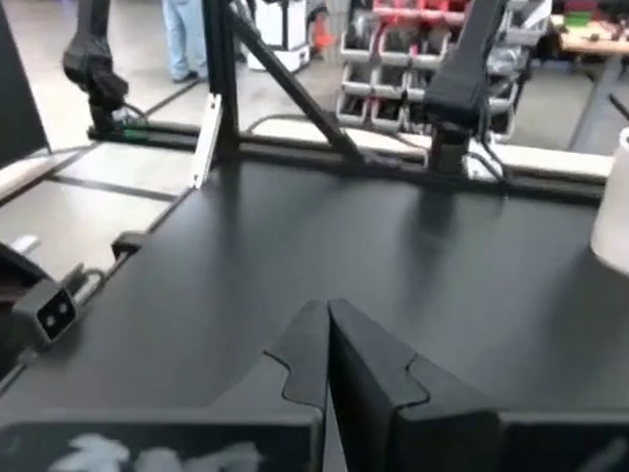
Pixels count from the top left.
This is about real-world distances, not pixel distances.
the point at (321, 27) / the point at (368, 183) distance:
315 cm
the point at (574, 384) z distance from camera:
39 cm
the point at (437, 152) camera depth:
66 cm
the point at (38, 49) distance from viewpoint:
372 cm
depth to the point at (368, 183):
66 cm
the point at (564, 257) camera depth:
54 cm
